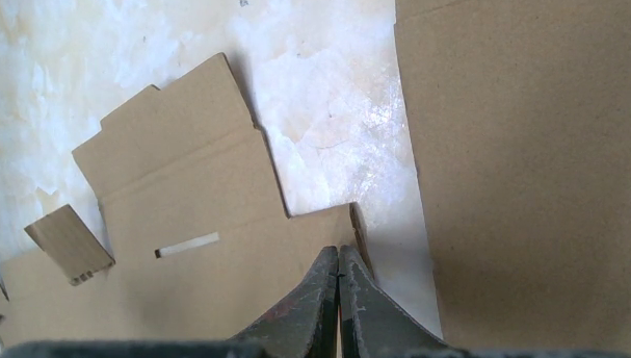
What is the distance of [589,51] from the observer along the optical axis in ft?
0.336

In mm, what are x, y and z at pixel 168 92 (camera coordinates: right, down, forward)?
(-62, -37, 199)

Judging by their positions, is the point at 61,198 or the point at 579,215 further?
the point at 61,198

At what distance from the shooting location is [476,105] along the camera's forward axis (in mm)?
121

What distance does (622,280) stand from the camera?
10.4 cm

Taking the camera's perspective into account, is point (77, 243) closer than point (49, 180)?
Yes

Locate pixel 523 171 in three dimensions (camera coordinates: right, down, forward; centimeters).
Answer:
(5.5, -0.2, 11.5)

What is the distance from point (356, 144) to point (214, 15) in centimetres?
8.1

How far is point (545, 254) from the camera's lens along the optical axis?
11.4cm

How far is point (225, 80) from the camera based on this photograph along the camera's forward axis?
0.177m

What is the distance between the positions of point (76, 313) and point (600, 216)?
0.300 metres

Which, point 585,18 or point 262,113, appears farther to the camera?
point 262,113

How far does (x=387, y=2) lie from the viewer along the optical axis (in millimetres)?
135

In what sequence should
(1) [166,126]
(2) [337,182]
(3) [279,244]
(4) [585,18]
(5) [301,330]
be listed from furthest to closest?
(1) [166,126], (3) [279,244], (2) [337,182], (4) [585,18], (5) [301,330]

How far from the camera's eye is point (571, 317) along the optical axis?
0.368 ft

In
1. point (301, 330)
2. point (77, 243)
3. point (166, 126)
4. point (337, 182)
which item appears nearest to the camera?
point (301, 330)

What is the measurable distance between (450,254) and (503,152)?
3.4 cm

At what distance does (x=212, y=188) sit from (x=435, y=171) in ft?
0.330

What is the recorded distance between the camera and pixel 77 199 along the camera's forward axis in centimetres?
27.0

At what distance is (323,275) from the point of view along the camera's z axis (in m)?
0.113

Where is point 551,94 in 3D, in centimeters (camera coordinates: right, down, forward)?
(5.9, -2.1, 10.9)

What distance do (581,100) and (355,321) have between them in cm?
7.6

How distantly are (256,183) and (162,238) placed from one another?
7.2 cm
